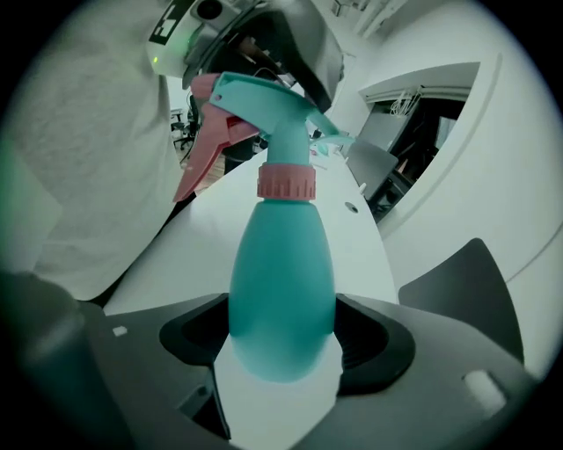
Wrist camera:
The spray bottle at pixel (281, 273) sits 2.8 inches from the camera.
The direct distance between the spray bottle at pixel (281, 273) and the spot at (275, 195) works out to 1.8 inches.
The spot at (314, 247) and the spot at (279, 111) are 3.4 inches apart.
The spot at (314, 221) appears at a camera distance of 3.2 inches.
